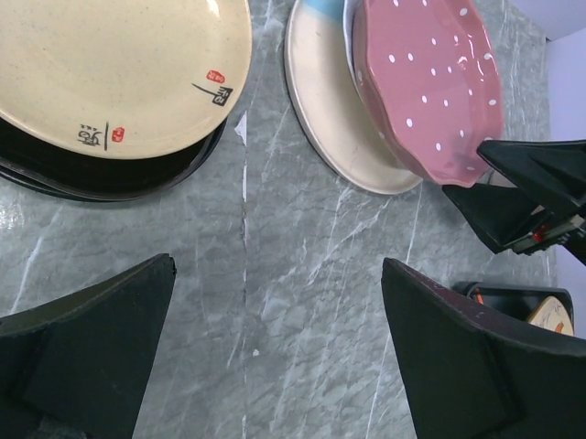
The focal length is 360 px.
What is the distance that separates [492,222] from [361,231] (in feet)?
0.418

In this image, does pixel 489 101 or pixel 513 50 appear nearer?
pixel 489 101

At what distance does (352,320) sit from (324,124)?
169 mm

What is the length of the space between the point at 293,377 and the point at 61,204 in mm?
198

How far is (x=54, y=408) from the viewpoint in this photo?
75 millimetres

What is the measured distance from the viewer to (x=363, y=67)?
249 mm

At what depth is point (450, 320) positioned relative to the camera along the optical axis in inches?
3.33

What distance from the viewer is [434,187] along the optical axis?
0.398 metres

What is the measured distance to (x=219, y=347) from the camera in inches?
9.45

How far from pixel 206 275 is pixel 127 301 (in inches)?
5.15

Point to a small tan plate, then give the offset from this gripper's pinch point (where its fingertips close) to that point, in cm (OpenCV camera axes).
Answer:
[110, 64], offset (-9.1, -10.1, 3.9)

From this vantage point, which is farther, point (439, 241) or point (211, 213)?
point (439, 241)

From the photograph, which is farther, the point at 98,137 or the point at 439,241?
the point at 439,241

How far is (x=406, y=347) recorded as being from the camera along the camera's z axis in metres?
0.115

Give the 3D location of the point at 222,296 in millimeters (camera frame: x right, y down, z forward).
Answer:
(-47, 51, 244)

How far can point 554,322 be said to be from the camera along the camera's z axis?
0.540 m

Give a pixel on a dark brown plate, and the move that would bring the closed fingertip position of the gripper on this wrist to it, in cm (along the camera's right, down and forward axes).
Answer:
(119, 183), offset (-8.1, -3.7, 3.1)

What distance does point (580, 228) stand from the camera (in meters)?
0.265

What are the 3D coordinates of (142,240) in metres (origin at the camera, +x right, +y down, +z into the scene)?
(-0.090, 0.011, 0.215)
